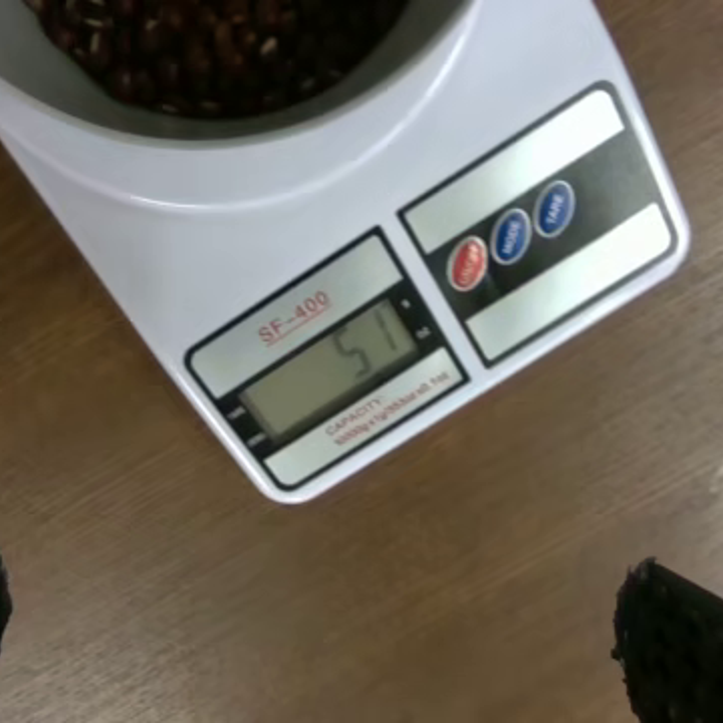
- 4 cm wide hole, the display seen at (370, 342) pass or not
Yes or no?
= Yes.
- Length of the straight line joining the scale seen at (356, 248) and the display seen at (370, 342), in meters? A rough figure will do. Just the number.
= 0.03
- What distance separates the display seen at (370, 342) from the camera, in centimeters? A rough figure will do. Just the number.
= 19
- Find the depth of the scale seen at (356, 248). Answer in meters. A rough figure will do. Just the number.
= 0.18
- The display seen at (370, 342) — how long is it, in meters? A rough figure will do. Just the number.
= 0.05
